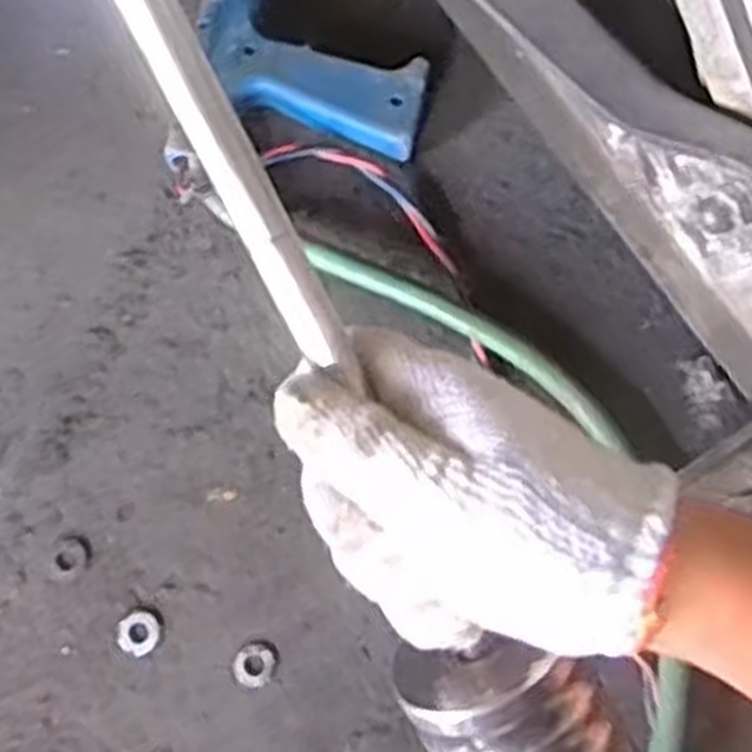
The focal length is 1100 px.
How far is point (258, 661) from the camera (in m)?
0.633
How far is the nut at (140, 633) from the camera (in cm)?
64.3
